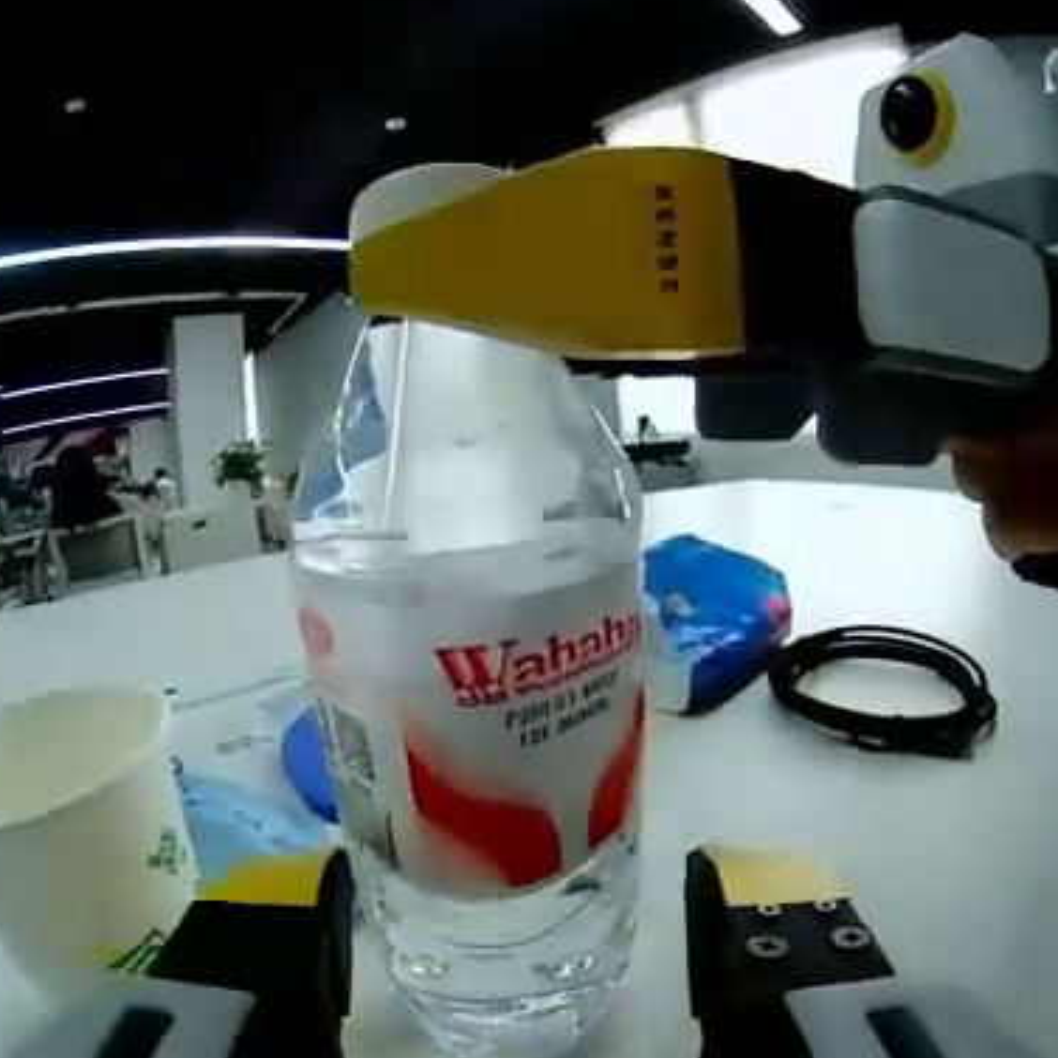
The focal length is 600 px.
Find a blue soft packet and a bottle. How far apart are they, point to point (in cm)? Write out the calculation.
Blue soft packet: at (716, 603), depth ≈ 34.1 cm
Bottle: at (465, 505), depth ≈ 8.2 cm
Gap across the image ≈ 11.8 cm
Depth gap = 34.1 - 8.2 = 25.9 cm
Distance = sqrt(gap across the image^2 + depth gap^2) = sqrt(11.8^2 + 25.9^2) = 28.5 cm
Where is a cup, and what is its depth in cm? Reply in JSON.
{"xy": [108, 820], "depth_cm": 8.8}
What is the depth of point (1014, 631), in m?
0.345
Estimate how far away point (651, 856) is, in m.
0.189
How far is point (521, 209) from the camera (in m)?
0.062
